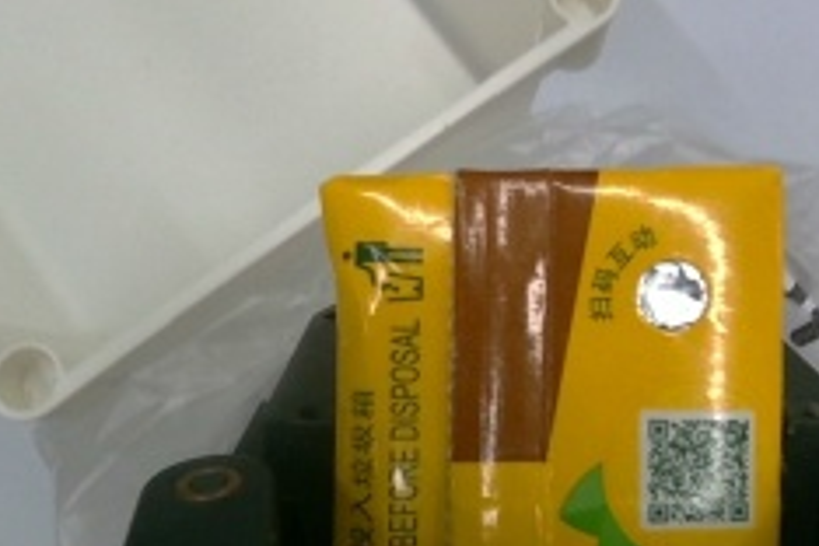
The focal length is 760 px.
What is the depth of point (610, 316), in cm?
7.3
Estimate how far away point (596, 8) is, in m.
0.206
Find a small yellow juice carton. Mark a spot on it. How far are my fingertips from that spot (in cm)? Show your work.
Where the fingertips would meet: pixel (545, 376), depth ≈ 11.2 cm
Small yellow juice carton: pixel (558, 453), depth ≈ 7.3 cm
Ahead = object depth - fingertip depth = 7.3 - 11.2 = -3.9 cm
Right of the fingertips ≈ -0.2 cm
Down from the fingertips ≈ 0.5 cm
Straight-line distance = √(ahead² + right² + down²) = √((-3.9)² + (-0.2)² + 0.5²) = 3.9 cm
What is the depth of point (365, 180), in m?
0.075
